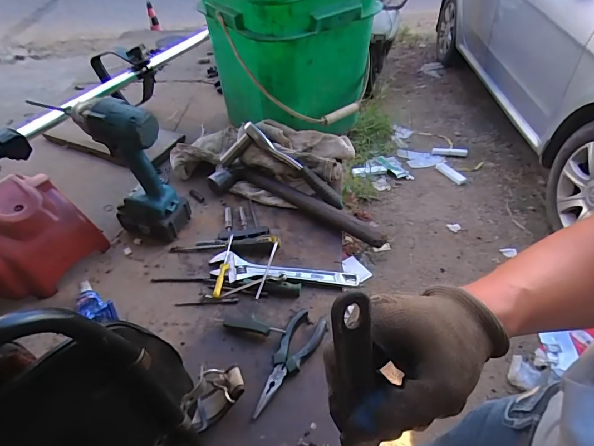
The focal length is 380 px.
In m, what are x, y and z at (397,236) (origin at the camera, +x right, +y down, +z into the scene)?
(0.484, 0.063, 1.809)

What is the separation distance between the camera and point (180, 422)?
0.382m

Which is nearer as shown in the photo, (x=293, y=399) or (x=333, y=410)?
(x=333, y=410)

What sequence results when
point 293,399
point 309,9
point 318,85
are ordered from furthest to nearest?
point 318,85 → point 309,9 → point 293,399

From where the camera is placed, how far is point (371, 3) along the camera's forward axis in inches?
28.63

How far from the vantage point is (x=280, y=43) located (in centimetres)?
67.0

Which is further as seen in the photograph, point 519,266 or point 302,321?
point 302,321

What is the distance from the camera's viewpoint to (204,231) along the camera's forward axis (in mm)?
716

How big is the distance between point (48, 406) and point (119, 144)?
411 millimetres

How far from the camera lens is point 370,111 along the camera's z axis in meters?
2.557

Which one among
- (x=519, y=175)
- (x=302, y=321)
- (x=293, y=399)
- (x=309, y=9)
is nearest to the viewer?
(x=293, y=399)

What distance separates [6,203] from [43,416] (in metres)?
0.442

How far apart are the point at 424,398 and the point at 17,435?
10.97 inches

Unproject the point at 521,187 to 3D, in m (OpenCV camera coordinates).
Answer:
(1.214, -0.193, 2.033)

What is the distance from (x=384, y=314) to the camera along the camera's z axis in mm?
236

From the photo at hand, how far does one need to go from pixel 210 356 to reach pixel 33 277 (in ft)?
1.026

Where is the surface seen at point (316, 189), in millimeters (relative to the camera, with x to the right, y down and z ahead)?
(37, -65, 724)

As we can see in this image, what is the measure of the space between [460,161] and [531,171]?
0.382m

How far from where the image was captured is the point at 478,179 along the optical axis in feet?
6.912

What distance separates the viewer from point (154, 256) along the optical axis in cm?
66.8

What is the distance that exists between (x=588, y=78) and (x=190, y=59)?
1541mm

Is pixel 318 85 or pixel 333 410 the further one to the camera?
pixel 318 85

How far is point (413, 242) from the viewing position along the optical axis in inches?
69.86
